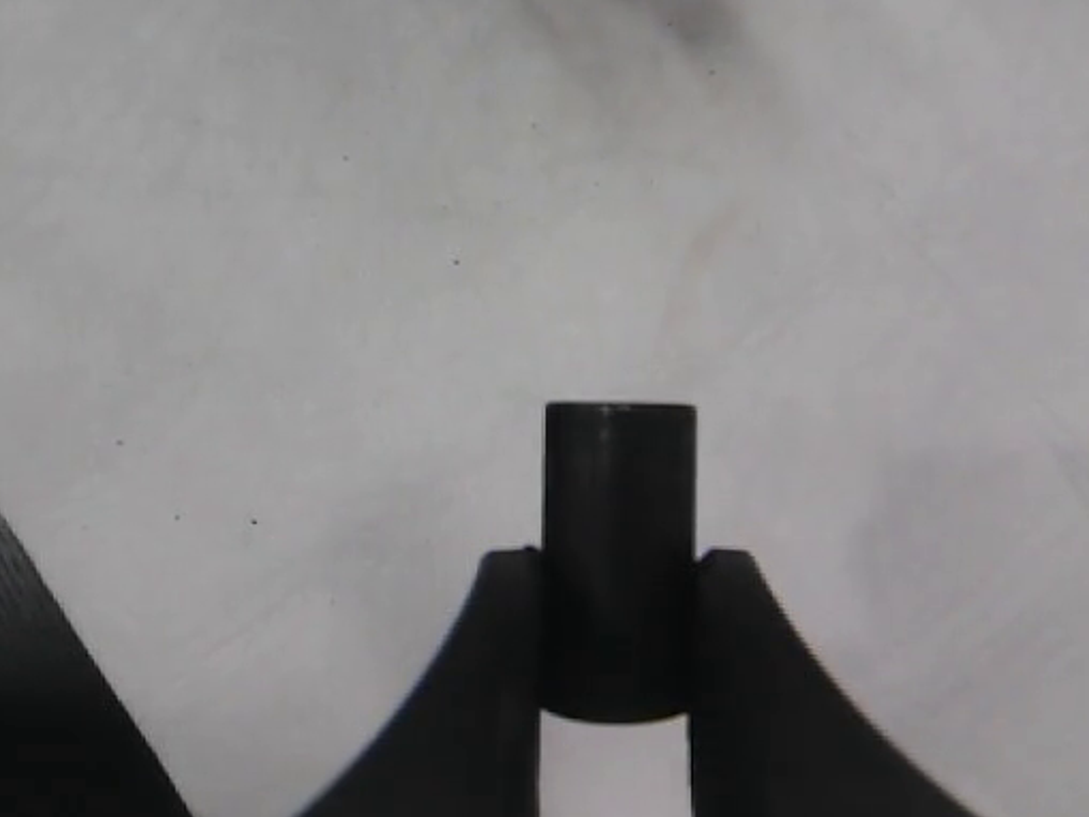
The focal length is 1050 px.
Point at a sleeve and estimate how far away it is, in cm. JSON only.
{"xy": [617, 557], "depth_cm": 11.1}
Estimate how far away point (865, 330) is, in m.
0.373
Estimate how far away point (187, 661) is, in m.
0.330
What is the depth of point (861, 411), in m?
0.369
